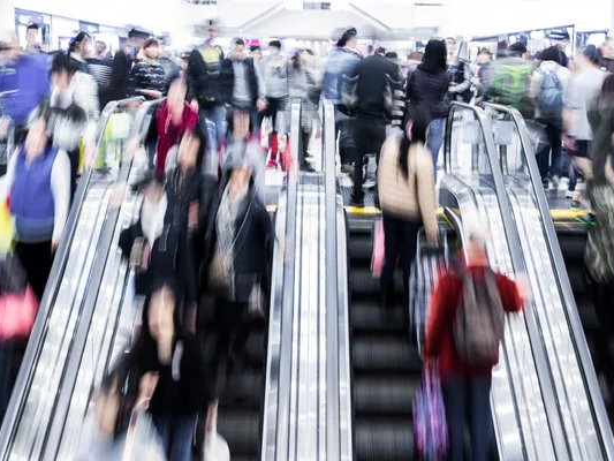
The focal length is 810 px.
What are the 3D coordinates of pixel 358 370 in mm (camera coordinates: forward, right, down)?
(6001, 384, 1037)

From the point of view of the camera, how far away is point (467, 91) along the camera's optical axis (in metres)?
11.6

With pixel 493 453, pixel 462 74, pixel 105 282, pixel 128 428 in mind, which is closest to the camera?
pixel 128 428

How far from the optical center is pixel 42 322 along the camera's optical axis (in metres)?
5.47

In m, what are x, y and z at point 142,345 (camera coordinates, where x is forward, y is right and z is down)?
(4.08, -0.83, 0.58)

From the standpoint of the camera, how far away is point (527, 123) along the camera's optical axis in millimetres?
8739

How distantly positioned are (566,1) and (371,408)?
619 inches

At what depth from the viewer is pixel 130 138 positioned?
698 centimetres

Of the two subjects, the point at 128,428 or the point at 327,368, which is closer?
the point at 128,428

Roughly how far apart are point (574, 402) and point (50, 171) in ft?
12.8

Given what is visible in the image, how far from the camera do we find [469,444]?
5.38 metres

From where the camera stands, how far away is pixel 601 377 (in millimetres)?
5969

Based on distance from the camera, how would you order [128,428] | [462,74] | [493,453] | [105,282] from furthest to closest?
1. [462,74]
2. [105,282]
3. [493,453]
4. [128,428]

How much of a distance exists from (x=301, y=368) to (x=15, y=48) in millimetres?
4639

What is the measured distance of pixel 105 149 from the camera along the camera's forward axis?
8.07m

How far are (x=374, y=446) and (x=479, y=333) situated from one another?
5.31 ft

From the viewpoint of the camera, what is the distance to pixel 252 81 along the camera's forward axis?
30.3ft

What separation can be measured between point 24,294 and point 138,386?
1590 mm

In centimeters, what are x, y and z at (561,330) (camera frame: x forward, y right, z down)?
(568, 178, 70)

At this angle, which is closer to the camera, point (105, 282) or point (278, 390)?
point (278, 390)

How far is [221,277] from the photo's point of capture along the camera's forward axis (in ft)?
17.7

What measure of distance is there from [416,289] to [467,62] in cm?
689
